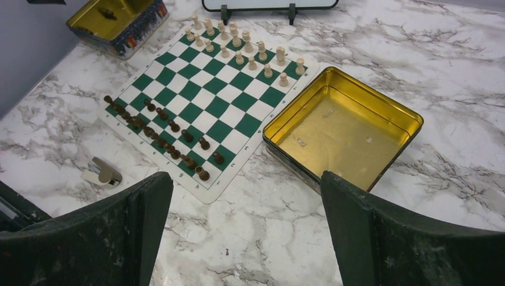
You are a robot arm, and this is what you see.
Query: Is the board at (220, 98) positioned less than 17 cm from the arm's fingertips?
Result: no
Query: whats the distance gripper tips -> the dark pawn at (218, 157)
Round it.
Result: about 0.28 m
